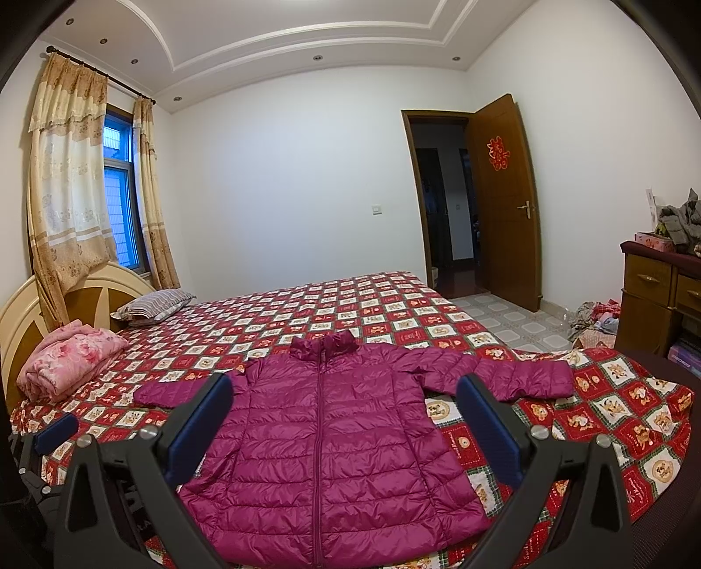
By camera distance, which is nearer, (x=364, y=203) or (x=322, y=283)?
(x=322, y=283)

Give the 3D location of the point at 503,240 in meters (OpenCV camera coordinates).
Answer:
(1.543, -0.575, 2.259)

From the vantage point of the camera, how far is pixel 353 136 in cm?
216.9

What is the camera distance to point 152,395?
538 mm

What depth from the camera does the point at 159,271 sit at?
179.6cm

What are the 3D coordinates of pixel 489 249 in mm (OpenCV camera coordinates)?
(1536, -534, 2533)

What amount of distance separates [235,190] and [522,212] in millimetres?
2557

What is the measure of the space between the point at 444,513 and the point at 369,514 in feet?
0.27

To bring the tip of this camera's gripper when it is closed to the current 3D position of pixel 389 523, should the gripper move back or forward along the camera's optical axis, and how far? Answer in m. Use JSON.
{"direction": "forward", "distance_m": 0.075}

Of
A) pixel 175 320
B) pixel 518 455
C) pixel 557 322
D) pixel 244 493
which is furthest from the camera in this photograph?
pixel 557 322

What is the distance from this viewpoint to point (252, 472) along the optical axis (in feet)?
0.94

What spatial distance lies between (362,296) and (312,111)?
6.537 ft

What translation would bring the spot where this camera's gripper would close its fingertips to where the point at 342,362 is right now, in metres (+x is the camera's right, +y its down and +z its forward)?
(-0.004, 0.106, 0.475)

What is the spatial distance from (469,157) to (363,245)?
157.7 cm

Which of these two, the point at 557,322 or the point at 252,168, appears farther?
the point at 252,168

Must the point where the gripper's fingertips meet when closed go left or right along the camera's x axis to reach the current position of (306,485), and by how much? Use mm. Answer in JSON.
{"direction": "left", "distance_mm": 45}

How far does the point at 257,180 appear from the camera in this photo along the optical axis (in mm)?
2196

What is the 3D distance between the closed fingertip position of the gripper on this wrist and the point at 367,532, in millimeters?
211

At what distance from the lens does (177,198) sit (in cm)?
213.9

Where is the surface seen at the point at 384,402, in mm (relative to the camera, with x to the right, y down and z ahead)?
(64, 166, 411)

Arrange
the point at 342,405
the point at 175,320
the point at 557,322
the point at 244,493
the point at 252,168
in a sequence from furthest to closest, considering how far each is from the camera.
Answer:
the point at 252,168
the point at 557,322
the point at 175,320
the point at 342,405
the point at 244,493

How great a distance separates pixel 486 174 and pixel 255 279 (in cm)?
247.5

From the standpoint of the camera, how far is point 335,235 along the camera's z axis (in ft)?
7.78

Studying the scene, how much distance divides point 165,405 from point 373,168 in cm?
237.7

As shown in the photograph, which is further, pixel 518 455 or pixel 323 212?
pixel 323 212

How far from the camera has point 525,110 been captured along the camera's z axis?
1404mm

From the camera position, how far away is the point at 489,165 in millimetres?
2121
